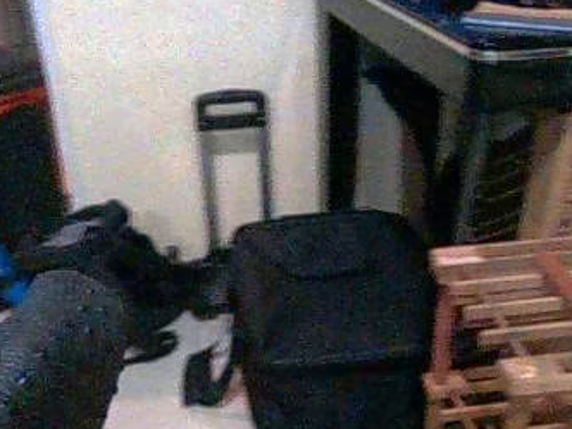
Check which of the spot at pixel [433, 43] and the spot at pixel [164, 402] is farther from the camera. the spot at pixel [164, 402]
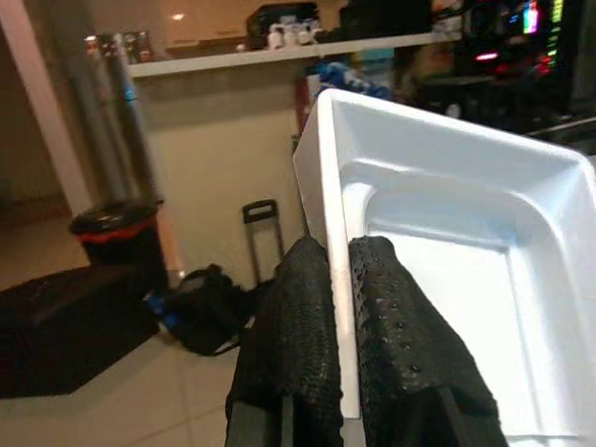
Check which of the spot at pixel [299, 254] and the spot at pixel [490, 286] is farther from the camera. the spot at pixel [490, 286]
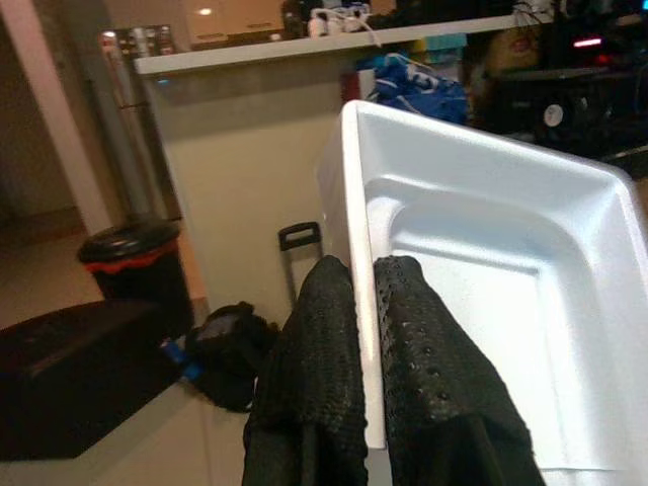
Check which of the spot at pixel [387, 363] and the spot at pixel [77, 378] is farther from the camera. the spot at pixel [77, 378]
